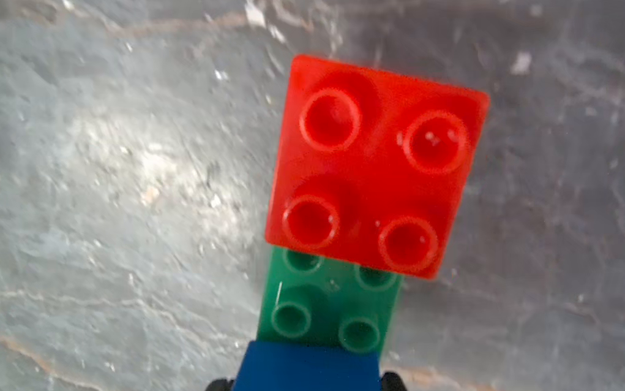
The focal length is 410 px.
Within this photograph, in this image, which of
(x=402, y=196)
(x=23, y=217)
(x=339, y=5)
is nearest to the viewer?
(x=402, y=196)

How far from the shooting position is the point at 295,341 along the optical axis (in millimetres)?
100

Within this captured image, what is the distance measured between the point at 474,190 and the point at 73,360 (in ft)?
0.436

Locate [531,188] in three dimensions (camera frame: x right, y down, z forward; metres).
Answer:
(0.055, -0.002, 0.106)

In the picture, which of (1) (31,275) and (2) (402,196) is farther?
(1) (31,275)

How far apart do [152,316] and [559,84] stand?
0.125 metres

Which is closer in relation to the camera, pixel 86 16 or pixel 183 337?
pixel 86 16

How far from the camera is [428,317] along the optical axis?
11.9 cm

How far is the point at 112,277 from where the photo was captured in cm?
12.3

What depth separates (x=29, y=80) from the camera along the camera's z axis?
10.6 centimetres

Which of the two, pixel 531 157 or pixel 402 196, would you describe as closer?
pixel 402 196

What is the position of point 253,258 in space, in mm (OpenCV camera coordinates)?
(-17, 16, 117)

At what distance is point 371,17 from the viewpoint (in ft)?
0.312

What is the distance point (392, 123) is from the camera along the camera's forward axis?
6.9 centimetres

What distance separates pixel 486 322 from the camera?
0.118m

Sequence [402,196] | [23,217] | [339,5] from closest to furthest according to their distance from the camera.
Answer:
[402,196], [339,5], [23,217]

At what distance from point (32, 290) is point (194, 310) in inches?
2.05

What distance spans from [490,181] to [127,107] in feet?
0.312

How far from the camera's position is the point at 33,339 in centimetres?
13.3

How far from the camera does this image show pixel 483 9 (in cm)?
9.3

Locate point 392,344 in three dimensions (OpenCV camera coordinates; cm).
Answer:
(2.3, 4.0, 12.3)

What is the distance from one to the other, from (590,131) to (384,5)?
57mm

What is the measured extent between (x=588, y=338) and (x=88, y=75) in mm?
150
